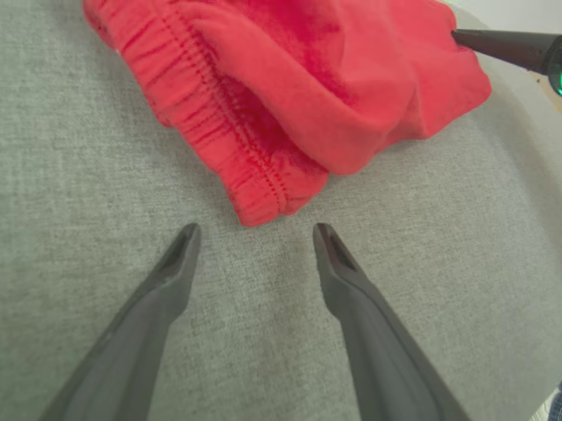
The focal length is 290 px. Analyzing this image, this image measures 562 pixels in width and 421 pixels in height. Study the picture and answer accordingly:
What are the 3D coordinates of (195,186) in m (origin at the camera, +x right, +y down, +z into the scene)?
(-0.030, -0.008, 0.096)

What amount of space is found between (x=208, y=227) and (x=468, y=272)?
0.134m

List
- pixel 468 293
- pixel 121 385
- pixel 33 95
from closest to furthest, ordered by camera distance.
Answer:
pixel 121 385, pixel 33 95, pixel 468 293

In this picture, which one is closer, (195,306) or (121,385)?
(121,385)

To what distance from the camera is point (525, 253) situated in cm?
18.5

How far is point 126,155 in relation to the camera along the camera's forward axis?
8.8cm

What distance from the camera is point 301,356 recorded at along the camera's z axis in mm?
96

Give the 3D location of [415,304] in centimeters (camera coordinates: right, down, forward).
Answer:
(5.7, 4.0, 12.9)

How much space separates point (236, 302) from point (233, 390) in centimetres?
2.5

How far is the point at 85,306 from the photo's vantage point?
0.236 ft

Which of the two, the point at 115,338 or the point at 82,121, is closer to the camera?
the point at 115,338

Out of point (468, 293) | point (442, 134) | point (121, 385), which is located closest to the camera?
point (121, 385)

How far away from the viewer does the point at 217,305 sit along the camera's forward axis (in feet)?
0.292

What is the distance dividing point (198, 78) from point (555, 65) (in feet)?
0.765

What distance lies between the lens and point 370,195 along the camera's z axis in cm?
13.7

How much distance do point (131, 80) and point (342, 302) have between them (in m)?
0.103

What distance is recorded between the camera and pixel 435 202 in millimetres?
160

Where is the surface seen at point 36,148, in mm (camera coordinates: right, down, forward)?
(-73, -19, 76)

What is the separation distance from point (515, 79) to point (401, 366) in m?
0.366

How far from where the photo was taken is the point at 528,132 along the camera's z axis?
0.263 m

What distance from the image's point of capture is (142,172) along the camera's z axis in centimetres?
8.9

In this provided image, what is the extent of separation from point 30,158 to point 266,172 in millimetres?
70

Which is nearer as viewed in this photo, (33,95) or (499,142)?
(33,95)
